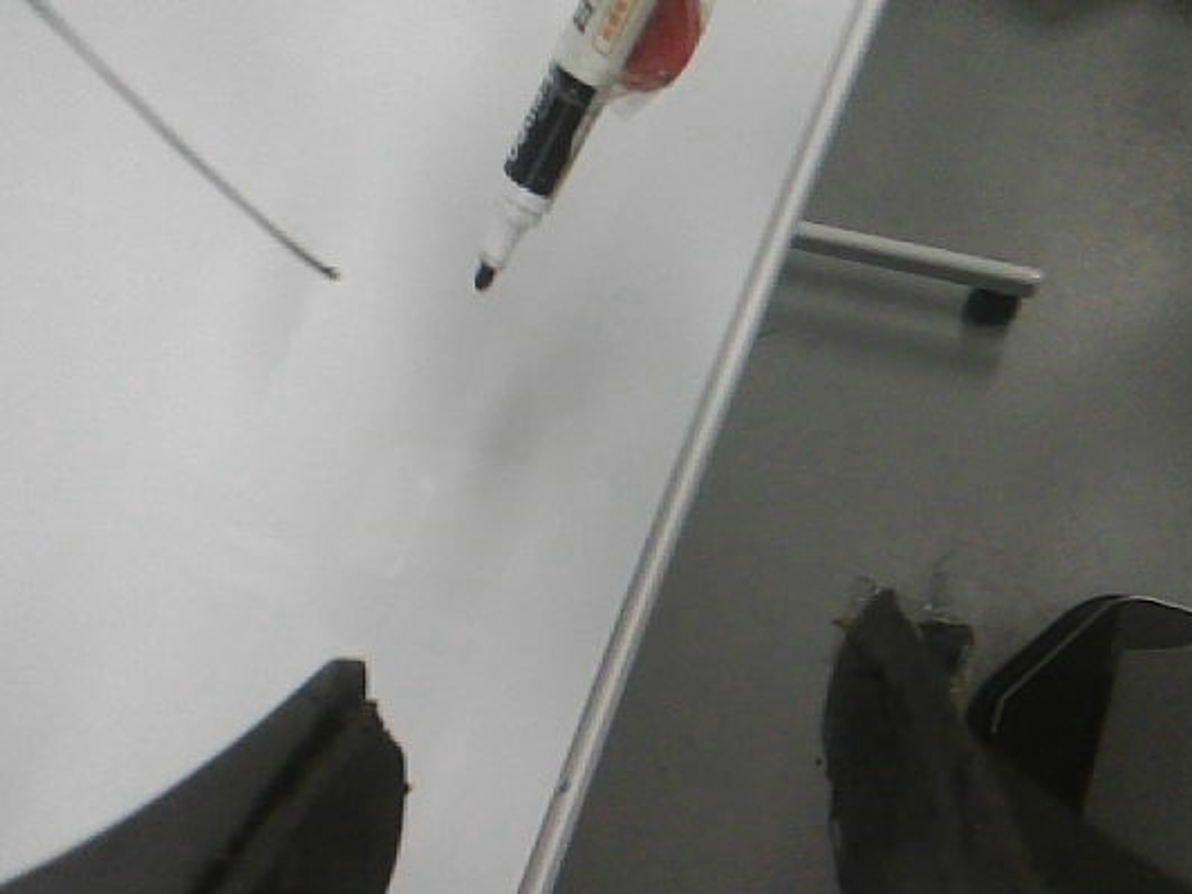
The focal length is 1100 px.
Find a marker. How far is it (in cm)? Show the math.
Location: (556, 144)
Edges: (524, 124), (577, 150)
Apparent size = √((577 − 524)² + (150 − 124)²) = 59 px
Physical size ≈ 1.3 cm
Depth = focal length × physical size ÷ apparent size = 1100 × 1.3 ÷ 59 = 24.2 cm
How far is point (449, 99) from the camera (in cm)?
39.7
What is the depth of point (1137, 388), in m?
1.21
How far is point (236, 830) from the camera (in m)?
0.08
